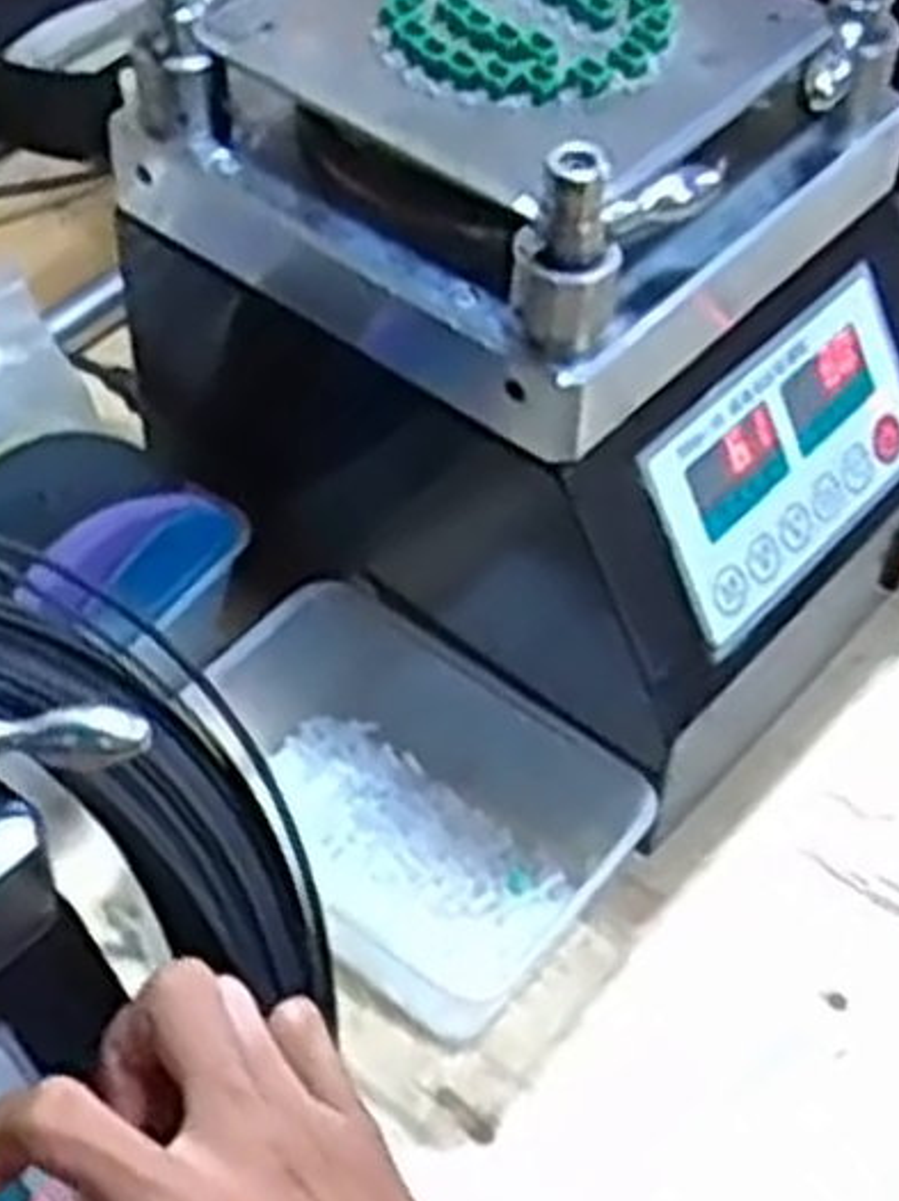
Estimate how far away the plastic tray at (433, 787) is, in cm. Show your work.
Opposite edges: (223, 650), (570, 932)
Physical size ≈ 17.6 cm
Apparent size = √((570 - 223)² + (932 - 650)²) = 447 px
Focal length ≈ 1800 px
Distance from the camera = focal length × physical size / apparent size = 1800 × 17.6 / 447 = 70.9 cm
